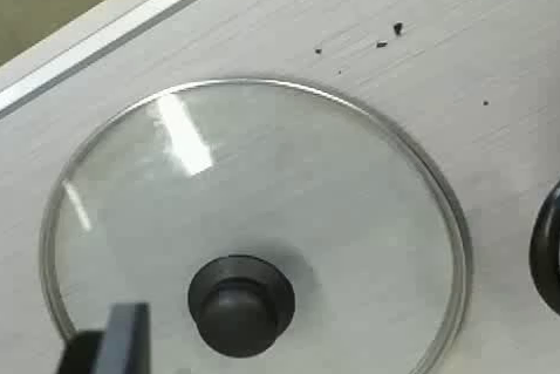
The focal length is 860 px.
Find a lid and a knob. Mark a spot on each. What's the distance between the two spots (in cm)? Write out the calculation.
Lid: pixel (252, 209), depth ≈ 48.7 cm
Knob: pixel (243, 303), depth ≈ 45.2 cm
Difference across the image ≈ 5.1 cm
Depth difference = 48.7 - 45.2 = 3.5 cm
Distance = √(difference across the image² + depth difference²) = √(5.1² + 3.5²) = 6.2 cm
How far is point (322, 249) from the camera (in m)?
0.493
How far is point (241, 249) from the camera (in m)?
0.499
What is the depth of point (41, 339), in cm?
54.8
